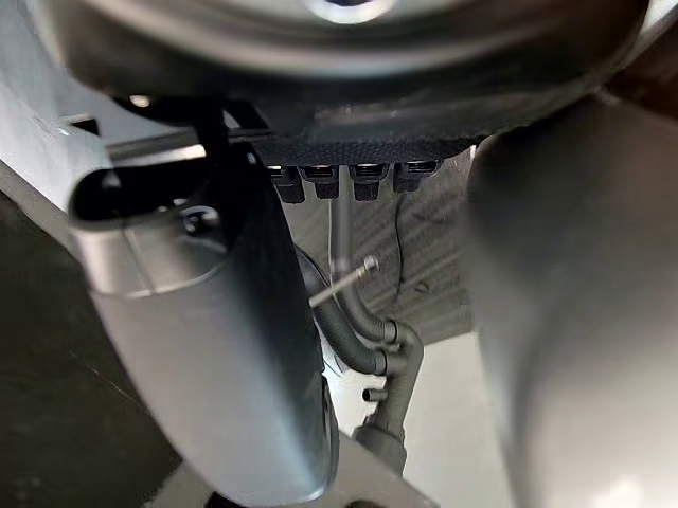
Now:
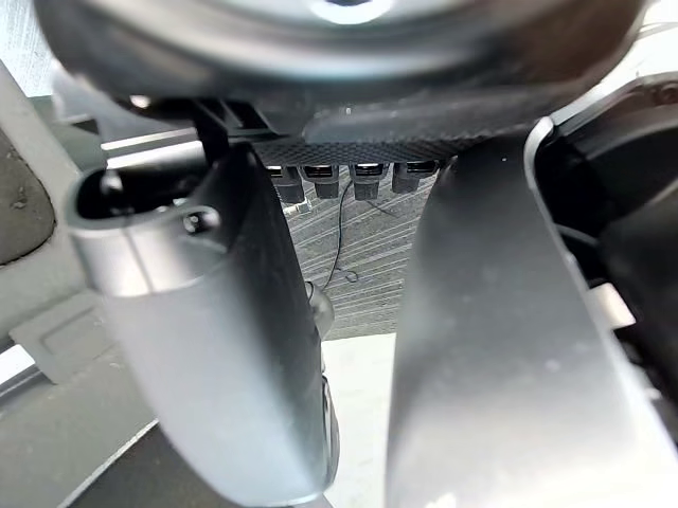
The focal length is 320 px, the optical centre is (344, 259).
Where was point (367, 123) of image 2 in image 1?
on the gripper
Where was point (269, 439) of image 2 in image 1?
moved
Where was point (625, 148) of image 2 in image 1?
out of view
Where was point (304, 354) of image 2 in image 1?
on the gripper
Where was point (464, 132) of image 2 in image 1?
on the gripper
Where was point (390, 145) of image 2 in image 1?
on the gripper
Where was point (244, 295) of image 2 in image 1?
on the gripper
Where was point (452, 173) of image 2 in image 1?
on the gripper
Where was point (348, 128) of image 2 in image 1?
on the gripper
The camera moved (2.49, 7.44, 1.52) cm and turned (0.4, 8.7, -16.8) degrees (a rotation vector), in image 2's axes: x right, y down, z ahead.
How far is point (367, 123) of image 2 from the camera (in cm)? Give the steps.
Same point in image 1: it moves with the camera, so can't triangulate
Depth by eye ≈ 6.1 cm
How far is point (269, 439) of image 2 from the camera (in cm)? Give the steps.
Same point in image 1: it moved, so can't triangulate
Depth by eye ≈ 6.3 cm
